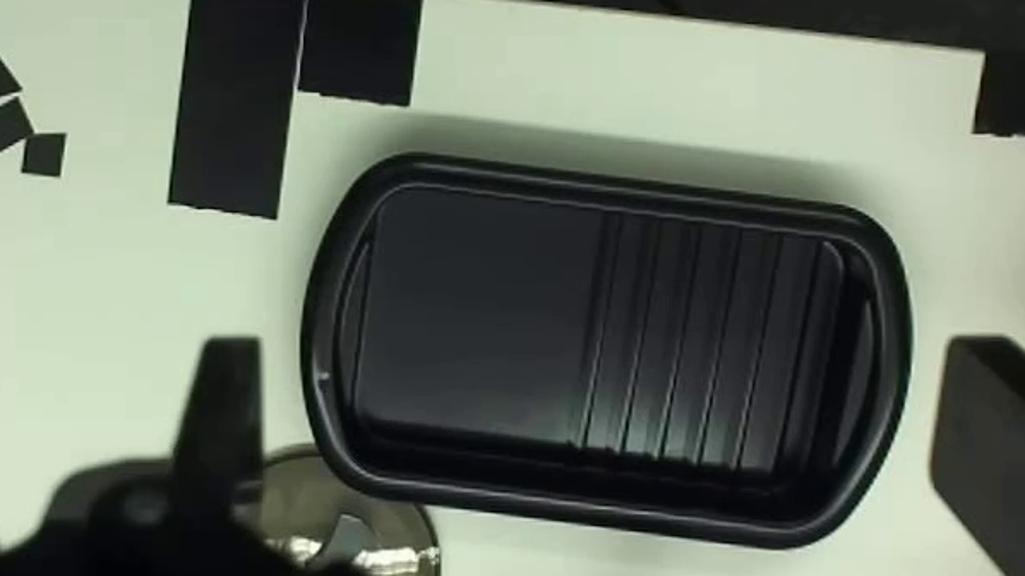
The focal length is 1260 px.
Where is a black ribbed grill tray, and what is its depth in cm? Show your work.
Pixel: (602, 333)
Endpoints: (302, 312), (906, 390)
Apparent size = sqrt((906 - 302)^2 + (390 - 312)^2) = 609 px
Real size ≈ 25.7 cm
Depth = focal length * real size / apparent size = 1260 * 25.7 / 609 = 53.2 cm
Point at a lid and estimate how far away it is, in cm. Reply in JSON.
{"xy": [347, 532], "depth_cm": 58.1}
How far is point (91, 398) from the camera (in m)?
0.582
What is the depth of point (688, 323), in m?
0.553
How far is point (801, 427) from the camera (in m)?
0.560
